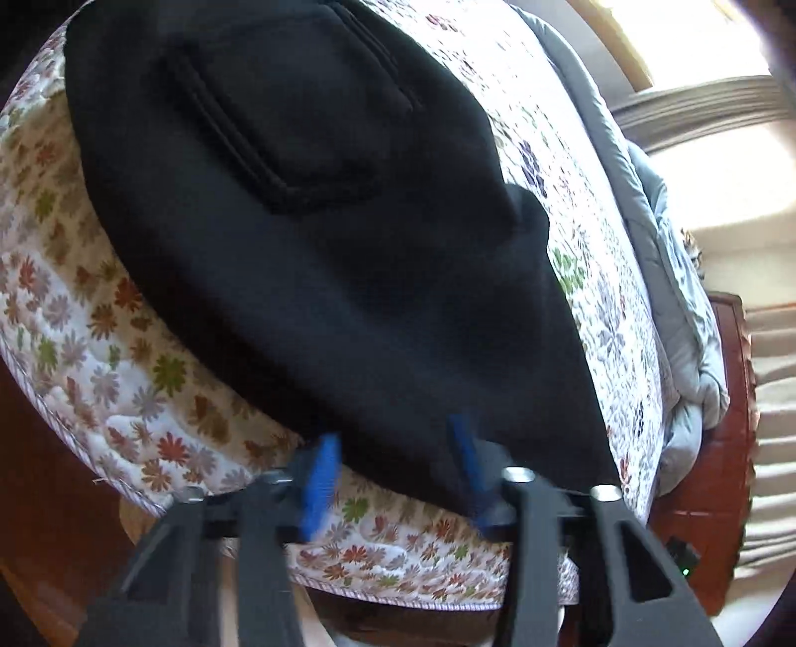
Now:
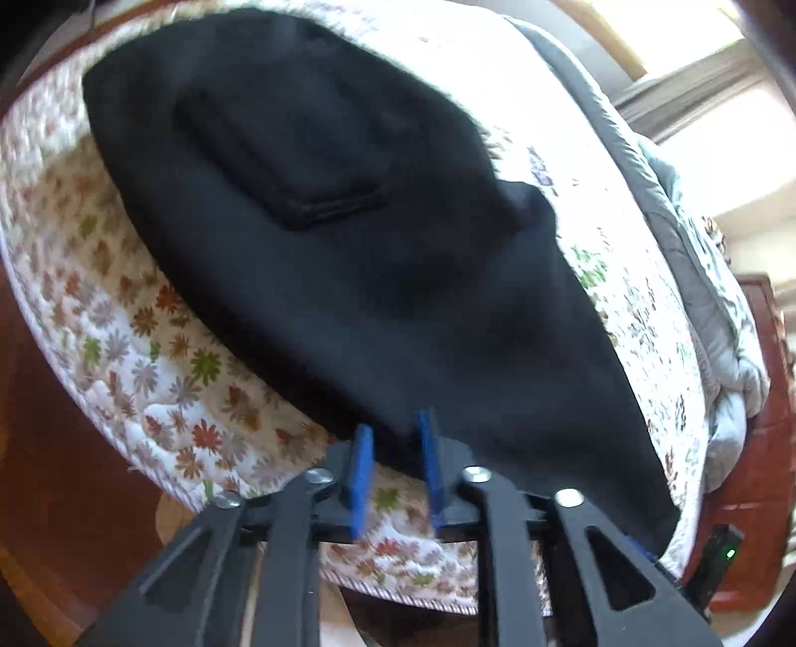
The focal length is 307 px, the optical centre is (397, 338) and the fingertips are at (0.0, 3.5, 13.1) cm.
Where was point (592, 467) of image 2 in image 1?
[556, 471]
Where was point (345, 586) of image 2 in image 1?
[312, 587]
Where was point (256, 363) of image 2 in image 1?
[226, 369]
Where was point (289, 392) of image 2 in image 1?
[263, 401]
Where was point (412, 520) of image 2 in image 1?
[380, 528]
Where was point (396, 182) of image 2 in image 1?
[395, 168]
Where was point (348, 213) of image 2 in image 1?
[340, 199]
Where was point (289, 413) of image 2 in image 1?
[259, 424]
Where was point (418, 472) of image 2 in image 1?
[391, 481]
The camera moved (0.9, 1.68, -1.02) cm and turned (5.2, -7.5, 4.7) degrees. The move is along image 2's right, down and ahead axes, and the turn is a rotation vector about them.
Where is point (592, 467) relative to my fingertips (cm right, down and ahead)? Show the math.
Same point in image 1: (556, 471)
Lens distortion: too large to triangulate
Depth by eye ≈ 20.4 cm
Right of the camera ≈ 16.5 cm
Down from the camera ≈ 10.9 cm
Offset = (right, down, depth) - fingertips = (16.5, 10.9, 20.4) - (0.0, 3.5, 13.1) = (16.5, 7.4, 7.3) cm
Between the fingers? no
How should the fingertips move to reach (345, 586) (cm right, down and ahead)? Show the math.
Same point in image 1: (312, 587)
Lens distortion: too large to triangulate
Depth by eye ≈ 11.9 cm
Right of the camera ≈ -2.8 cm
Down from the camera ≈ 12.9 cm
Offset = (right, down, depth) - fingertips = (-2.8, 12.9, 11.9) - (0.0, 3.5, 13.1) = (-2.8, 9.4, -1.2) cm
Between the fingers? no
